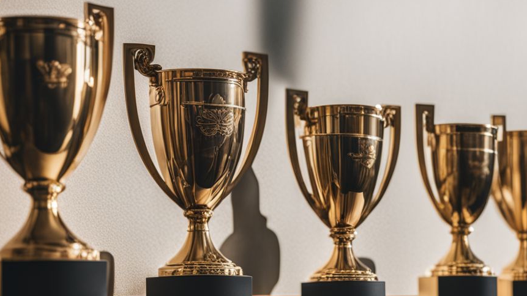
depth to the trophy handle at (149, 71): 154 cm
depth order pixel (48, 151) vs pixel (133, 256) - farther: Pixel (133, 256)
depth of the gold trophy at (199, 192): 152 cm
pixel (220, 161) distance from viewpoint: 151 cm
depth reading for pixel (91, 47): 140 cm
